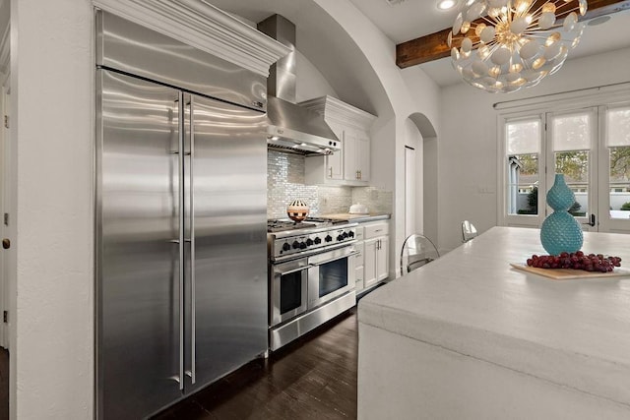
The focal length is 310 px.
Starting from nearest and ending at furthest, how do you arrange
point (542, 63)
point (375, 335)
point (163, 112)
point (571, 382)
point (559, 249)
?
point (571, 382) → point (375, 335) → point (559, 249) → point (163, 112) → point (542, 63)

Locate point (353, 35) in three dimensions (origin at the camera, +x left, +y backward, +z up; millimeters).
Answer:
(-406, -3268, 1818)

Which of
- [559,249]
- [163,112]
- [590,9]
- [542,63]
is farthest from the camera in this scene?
[590,9]

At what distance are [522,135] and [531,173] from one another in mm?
620

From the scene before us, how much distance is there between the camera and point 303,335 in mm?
2760

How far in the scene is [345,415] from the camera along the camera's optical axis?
1738 mm

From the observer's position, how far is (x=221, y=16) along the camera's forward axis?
1.86 m

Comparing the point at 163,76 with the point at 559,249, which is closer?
the point at 559,249

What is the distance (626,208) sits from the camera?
4.25 metres

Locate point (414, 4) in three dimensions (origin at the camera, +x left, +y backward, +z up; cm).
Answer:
(-104, -325, 214)

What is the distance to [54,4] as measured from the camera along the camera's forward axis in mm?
1401

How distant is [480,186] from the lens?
521cm

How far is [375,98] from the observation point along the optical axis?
400cm

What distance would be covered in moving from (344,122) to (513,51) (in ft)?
6.57

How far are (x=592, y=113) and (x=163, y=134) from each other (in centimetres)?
550

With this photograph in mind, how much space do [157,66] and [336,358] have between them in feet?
7.36

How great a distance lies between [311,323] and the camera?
108 inches

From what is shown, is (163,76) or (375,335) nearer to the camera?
(375,335)

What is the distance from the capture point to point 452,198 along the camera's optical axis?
5.49m

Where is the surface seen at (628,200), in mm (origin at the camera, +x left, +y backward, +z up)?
(-4235, -4230, 133)

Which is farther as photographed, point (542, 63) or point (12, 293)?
point (542, 63)

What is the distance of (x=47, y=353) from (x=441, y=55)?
14.2 ft

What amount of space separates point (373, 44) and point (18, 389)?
3991mm
